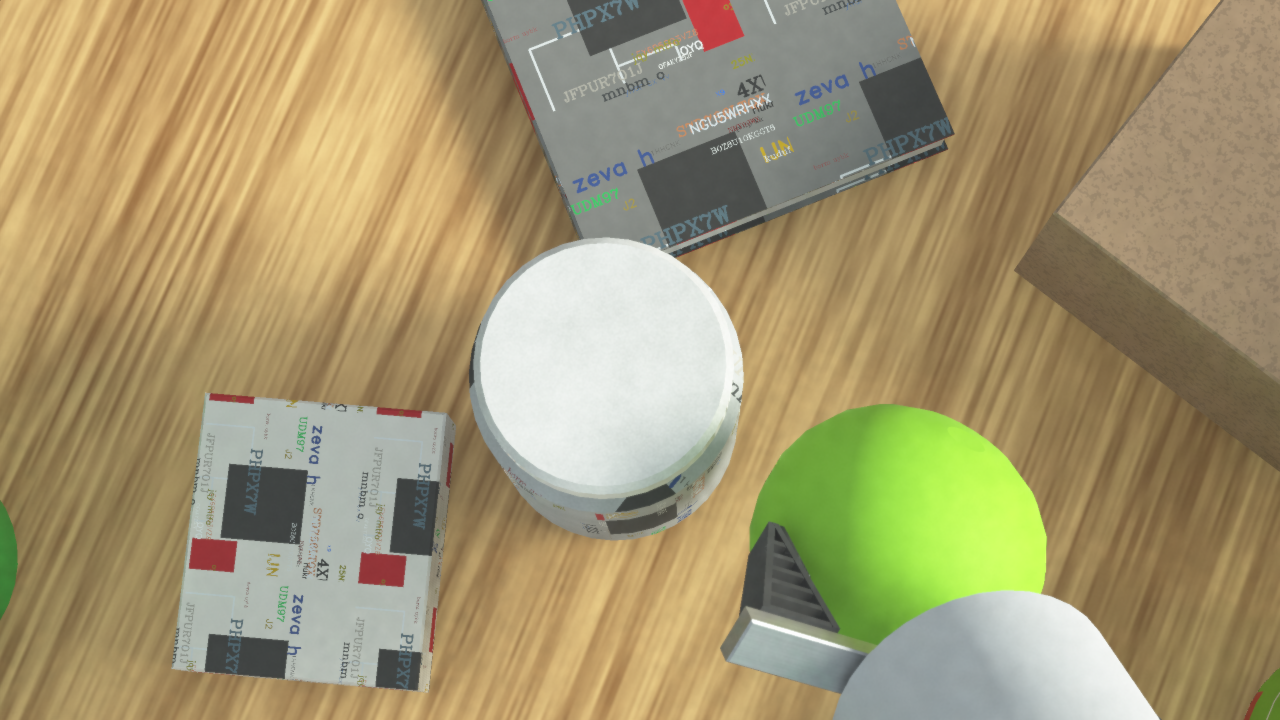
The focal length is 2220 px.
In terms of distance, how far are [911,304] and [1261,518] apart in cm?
12.6

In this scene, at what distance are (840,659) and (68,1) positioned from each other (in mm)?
366

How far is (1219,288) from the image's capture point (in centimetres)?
61.7

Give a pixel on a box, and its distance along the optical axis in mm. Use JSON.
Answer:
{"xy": [315, 542], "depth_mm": 660}

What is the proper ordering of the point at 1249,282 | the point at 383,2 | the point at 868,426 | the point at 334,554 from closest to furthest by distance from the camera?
the point at 868,426 → the point at 1249,282 → the point at 334,554 → the point at 383,2

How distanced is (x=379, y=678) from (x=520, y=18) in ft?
0.688

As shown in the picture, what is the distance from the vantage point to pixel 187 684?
26.87 inches

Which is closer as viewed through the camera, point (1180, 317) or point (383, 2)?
point (1180, 317)

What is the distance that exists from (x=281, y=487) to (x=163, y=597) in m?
0.059

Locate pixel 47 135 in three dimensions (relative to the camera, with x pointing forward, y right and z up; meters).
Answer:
(0.713, -0.191, 0.072)

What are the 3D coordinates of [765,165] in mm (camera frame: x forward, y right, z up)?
(687, 39, 60)

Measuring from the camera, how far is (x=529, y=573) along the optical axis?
2.250 ft

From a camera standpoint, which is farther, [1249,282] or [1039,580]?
[1249,282]

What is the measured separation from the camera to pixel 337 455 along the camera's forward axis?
0.664 m

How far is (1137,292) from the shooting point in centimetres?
63.0

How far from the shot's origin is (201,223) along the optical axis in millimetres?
707

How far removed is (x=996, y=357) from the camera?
694 millimetres

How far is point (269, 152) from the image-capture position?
71.1cm
